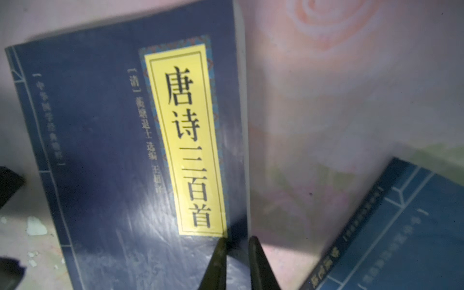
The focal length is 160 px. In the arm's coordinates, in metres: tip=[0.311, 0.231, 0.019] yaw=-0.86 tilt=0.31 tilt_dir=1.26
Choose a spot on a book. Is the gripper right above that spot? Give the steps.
Book: at (113, 150)
Going straight down, the gripper lands at: (240, 241)
Offset right in the image ≈ -0.069 m
Offset up in the image ≈ 0.049 m
Image right, in the arm's axes = (cos(yaw), sin(yaw)) = (cos(-0.86), sin(-0.86)) = (0.652, -0.758)
Image up, in the arm's axes = (-sin(yaw), cos(yaw)) = (0.758, 0.652)
Move = offset right × image right + offset up × image up = -0.069 × (0.652, -0.758) + 0.049 × (0.758, 0.652) = (-0.008, 0.084) m
Goal = tip + move = (0.311, 0.231) + (-0.008, 0.084) = (0.303, 0.315) m
Length of the move = √((-0.008)² + 0.084²) = 0.084 m
Lined up (within 0.02 m)? 0.084 ≥ 0.02, so no
